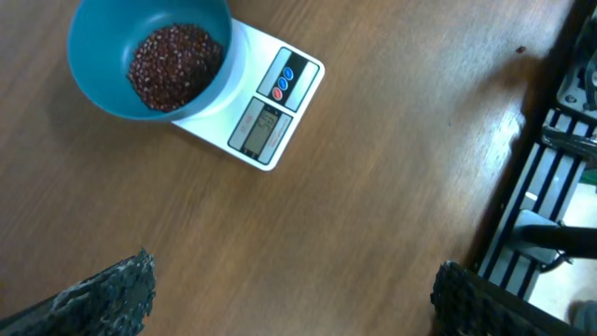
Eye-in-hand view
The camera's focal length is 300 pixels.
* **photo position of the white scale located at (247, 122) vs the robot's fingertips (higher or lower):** higher
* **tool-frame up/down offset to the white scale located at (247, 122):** down by 3.9 cm
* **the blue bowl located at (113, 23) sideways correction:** left by 20.8 cm
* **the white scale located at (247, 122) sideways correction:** left by 6.2 cm
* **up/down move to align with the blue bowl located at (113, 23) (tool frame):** up by 7.0 cm
